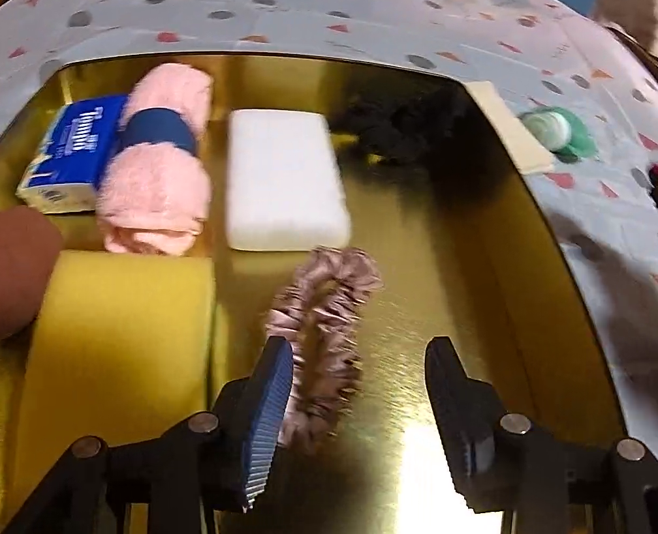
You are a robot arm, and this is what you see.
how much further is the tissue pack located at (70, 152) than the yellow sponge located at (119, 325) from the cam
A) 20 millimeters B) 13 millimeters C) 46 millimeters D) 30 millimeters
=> C
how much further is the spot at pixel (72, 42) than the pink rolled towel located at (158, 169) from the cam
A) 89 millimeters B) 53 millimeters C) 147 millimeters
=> C
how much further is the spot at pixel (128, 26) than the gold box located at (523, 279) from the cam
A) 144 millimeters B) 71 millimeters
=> A
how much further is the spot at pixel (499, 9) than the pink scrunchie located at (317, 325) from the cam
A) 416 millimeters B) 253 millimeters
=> A
